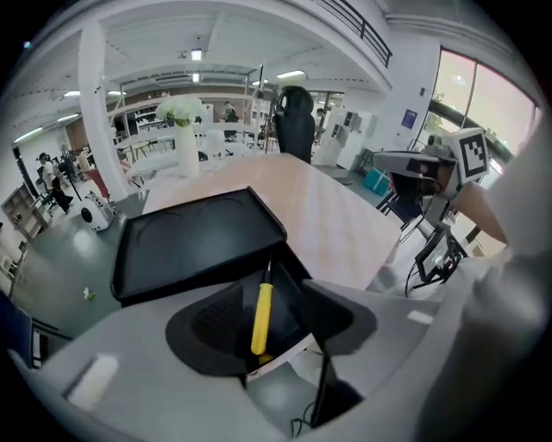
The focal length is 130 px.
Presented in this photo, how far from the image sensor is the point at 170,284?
12.3 centimetres

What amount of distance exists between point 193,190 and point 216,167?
6.83 inches

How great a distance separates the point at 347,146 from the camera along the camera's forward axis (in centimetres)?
324.1

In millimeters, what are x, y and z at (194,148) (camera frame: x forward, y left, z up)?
(374, 269, 240)

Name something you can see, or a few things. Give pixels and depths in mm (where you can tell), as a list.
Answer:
- yellow screwdriver [260, 318]
- black box [191, 246]: 163 mm

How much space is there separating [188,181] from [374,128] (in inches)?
179.11

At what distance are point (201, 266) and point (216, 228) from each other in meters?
0.064

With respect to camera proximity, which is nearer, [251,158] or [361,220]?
[361,220]

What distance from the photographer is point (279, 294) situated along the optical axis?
19.3cm

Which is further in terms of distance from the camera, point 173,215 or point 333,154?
point 333,154

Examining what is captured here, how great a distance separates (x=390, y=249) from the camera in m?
0.283

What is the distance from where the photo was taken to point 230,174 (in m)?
0.447

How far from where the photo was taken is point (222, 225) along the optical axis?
0.646 ft

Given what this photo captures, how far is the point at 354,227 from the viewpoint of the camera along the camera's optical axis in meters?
0.329

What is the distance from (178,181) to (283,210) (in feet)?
1.219

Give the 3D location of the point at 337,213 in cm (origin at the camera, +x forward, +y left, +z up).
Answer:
(36.4, -19.2, 1.6)

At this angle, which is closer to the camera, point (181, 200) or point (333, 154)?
point (181, 200)

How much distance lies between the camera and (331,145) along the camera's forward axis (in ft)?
11.576
